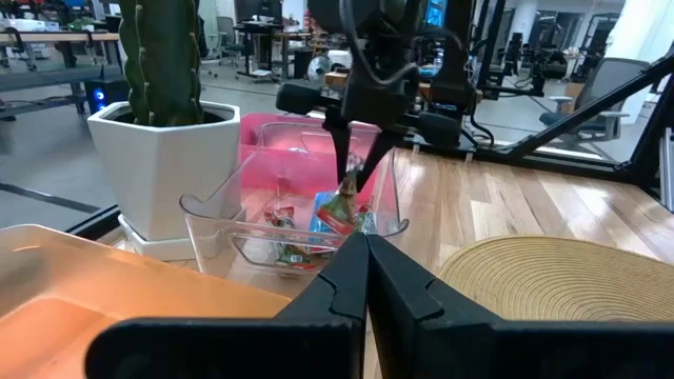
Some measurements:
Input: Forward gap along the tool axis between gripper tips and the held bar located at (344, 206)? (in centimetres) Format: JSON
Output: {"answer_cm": 23.1}
